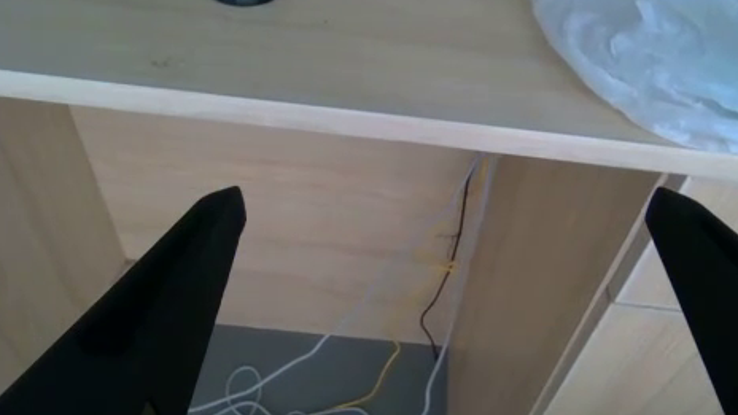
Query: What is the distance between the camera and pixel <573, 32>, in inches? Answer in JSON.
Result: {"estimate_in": 15.6}
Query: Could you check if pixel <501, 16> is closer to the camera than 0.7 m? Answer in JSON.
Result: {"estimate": true}
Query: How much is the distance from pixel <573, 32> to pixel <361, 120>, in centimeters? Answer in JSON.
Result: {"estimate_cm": 18.5}
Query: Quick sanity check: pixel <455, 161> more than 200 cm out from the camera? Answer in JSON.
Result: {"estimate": false}
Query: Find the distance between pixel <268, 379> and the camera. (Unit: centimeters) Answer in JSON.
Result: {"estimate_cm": 129.0}
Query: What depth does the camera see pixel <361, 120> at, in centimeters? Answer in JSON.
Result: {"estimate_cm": 35.8}
